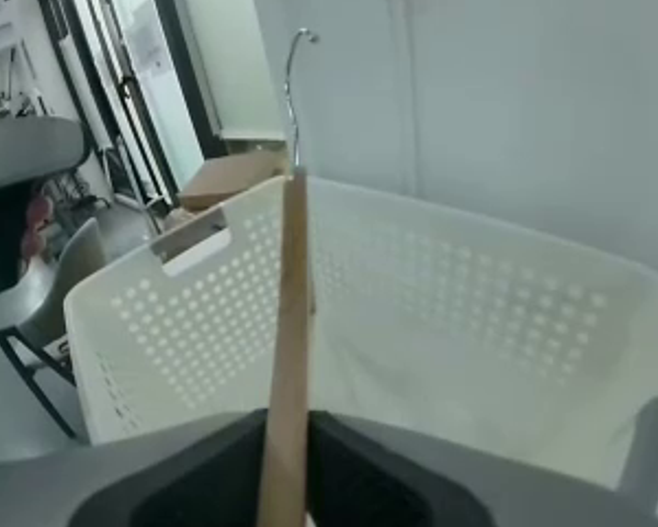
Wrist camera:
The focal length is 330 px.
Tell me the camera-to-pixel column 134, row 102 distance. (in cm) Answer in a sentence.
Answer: The z-distance from the camera to pixel column 134, row 102 is 189.0 cm.
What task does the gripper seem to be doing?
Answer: It seems to be moving a wooden clothes hanger into or out of a white laundry basket.
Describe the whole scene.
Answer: A gripper holds a wooden hanger with a metal hook over a white plastic basket full of small holes. A pale wall stands behind the basket, with a brown cardboard box beside it. To the left are a chair, a table and a glass door with a dark frame.
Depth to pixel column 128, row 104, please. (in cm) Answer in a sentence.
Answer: Relative to the camera, pixel column 128, row 104 sits at a depth of 197.0 cm.
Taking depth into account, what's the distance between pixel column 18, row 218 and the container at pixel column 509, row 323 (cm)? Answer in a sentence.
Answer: The distance of pixel column 18, row 218 from the container at pixel column 509, row 323 is about 33.4 cm.
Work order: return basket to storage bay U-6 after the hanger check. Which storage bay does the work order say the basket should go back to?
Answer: The work order says it should go back to storage bay U-6.
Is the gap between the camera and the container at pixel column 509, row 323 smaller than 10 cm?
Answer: No
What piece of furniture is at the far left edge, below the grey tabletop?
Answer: A grey chair with dark legs
